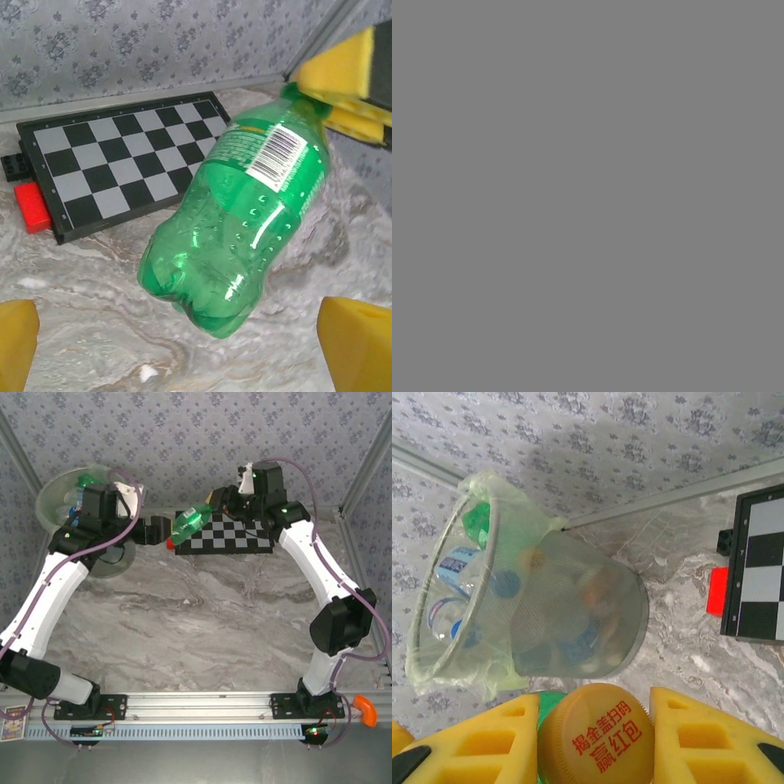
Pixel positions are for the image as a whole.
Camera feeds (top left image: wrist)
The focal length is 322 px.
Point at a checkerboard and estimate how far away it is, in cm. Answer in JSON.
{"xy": [119, 168], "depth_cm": 46.9}
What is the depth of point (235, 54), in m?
0.680
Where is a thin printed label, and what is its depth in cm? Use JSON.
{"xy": [274, 155], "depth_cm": 14.8}
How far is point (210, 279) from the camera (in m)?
0.141
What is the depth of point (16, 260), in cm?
40.3
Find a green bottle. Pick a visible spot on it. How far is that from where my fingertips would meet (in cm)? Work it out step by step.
Where the fingertips would meet: pixel (176, 316), depth: about 9.3 cm
Green bottle: pixel (242, 221), depth: about 14.4 cm
Forward = object depth - fingertip depth = 14.4 - 9.3 = 5.1 cm
Right of the fingertips: about 3.0 cm
Down from the fingertips: about -2.4 cm
Total distance = sqrt(forward^2 + right^2 + down^2) = sqrt(5.1^2 + 3.0^2 + (-2.4)^2) = 6.4 cm
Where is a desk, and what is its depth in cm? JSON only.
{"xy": [5, 261], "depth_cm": 39.8}
